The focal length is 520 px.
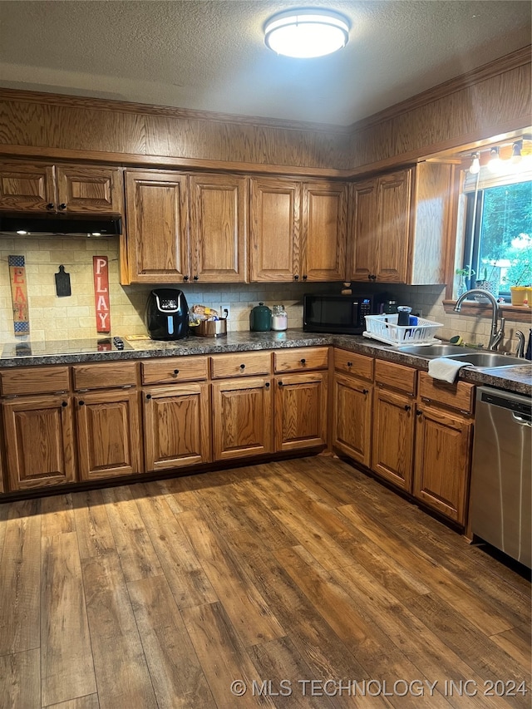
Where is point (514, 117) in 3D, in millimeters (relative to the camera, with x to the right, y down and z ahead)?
(1228, -1173, 2578)

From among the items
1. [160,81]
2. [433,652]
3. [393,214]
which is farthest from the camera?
[393,214]

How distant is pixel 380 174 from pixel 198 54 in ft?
5.26

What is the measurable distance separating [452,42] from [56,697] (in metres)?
3.12

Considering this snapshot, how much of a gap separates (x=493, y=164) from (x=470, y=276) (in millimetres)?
707

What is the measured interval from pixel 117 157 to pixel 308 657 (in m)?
2.97

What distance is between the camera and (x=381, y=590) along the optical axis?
231 cm

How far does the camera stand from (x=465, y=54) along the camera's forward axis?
100 inches

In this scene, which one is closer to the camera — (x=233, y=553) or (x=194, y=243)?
(x=233, y=553)

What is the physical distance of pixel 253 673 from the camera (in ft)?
6.06

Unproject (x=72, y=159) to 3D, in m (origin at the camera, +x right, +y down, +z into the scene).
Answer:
(-1.21, -1.22, 3.25)

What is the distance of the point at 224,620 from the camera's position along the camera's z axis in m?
2.12

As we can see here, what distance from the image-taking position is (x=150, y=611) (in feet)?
7.14

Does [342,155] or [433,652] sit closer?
[433,652]

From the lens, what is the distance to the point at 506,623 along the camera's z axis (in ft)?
6.85

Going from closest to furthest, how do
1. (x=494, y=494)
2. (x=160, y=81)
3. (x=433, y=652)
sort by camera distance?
(x=433, y=652) → (x=494, y=494) → (x=160, y=81)

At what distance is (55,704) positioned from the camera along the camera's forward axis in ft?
5.63

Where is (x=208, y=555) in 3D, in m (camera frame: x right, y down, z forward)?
(-0.29, 1.00, 2.59)

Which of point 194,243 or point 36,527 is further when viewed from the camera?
point 194,243

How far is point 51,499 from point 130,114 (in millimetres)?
2491

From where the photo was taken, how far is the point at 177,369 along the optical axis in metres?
3.37

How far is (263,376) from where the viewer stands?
3621 millimetres

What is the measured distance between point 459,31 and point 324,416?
249 cm
